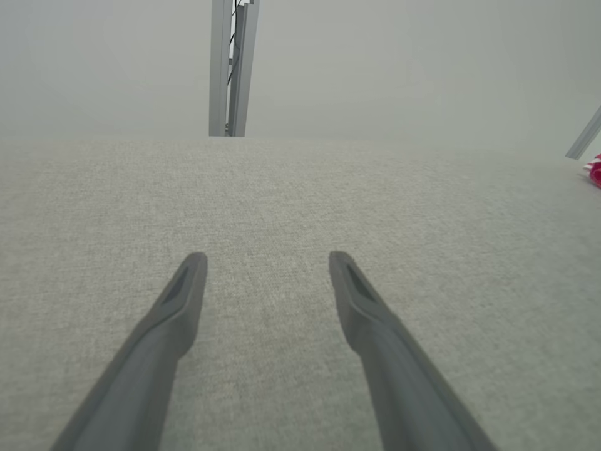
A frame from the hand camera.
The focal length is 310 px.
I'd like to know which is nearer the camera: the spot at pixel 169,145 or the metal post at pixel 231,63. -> spot at pixel 169,145
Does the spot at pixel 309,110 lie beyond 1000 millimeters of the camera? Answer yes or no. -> No.
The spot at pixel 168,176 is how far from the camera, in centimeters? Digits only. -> 19.6
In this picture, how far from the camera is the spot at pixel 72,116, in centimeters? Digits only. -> 45.5
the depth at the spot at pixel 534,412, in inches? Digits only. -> 4.3
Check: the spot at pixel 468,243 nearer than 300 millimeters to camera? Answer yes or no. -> Yes.
